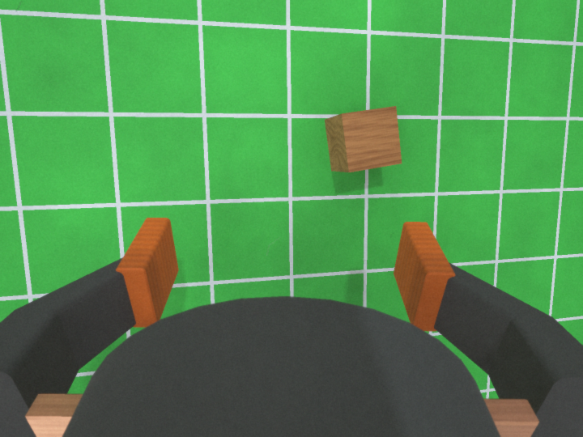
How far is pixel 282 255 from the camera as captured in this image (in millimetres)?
206

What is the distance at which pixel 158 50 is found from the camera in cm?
18.0

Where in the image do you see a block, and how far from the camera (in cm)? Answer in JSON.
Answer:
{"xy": [363, 140], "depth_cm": 17.9}

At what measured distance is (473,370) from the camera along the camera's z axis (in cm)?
24.1

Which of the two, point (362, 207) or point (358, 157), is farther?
point (362, 207)

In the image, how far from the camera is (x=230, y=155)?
7.59 inches

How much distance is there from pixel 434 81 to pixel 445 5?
3.8 centimetres

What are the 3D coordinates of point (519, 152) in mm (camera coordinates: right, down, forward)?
(130, -38, 226)

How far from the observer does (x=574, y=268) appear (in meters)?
0.246

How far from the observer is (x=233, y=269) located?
0.661 ft

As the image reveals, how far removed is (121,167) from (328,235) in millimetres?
107

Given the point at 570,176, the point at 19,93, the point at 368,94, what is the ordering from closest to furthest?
1. the point at 19,93
2. the point at 368,94
3. the point at 570,176

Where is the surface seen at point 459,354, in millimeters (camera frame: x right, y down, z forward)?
(101, 82, 238)

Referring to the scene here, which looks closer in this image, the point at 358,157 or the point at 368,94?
the point at 358,157

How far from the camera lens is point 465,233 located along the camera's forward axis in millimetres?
226

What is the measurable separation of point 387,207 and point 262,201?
6.8 centimetres

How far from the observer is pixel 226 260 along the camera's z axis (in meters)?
0.200

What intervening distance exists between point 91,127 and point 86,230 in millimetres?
47
